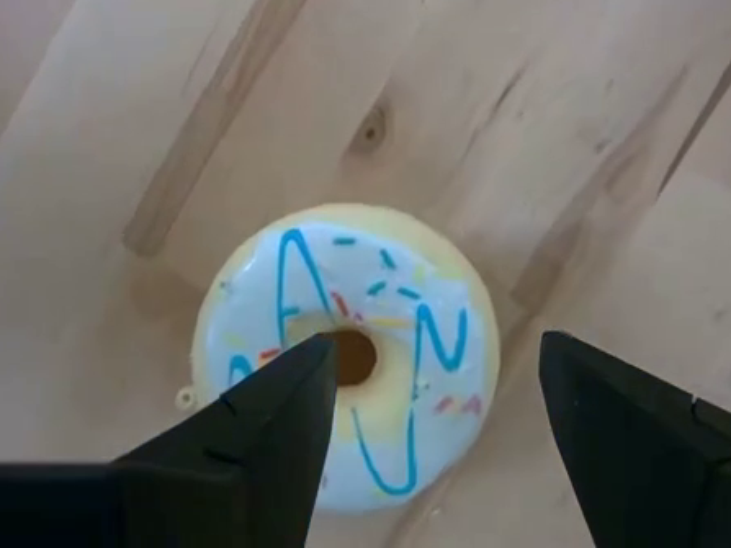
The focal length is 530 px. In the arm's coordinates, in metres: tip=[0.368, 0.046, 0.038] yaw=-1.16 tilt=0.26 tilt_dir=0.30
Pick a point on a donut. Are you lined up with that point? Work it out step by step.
Donut: pixel (347, 272)
Going straight down, the gripper lands at: (432, 326)
Error right in the picture ≈ -0.021 m
Error up in the picture ≈ 0.014 m
Picture right, in the arm's axes = (cos(yaw), sin(yaw)) = (cos(-1.16), sin(-1.16)) = (0.399, -0.917)
Picture up, in the arm's axes = (-sin(yaw), cos(yaw)) = (0.917, 0.399)
Move = error right * picture right + error up * picture up = -0.021 * (0.399, -0.917) + 0.014 * (0.917, 0.399) = (0.004, 0.025) m
Goal = tip + move = (0.368, 0.046) + (0.004, 0.025) = (0.372, 0.071) m
Length of the move = sqrt(0.004^2 + 0.025^2) = 0.025 m
Lined up (within 0.02 m)? 0.025 >= 0.02, so no
